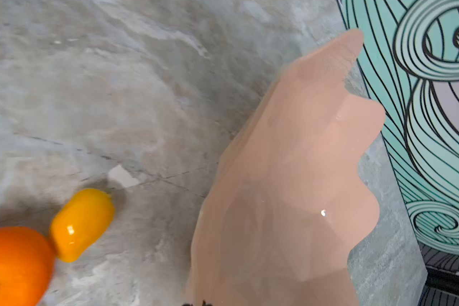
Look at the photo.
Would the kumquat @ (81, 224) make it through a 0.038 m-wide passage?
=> Yes
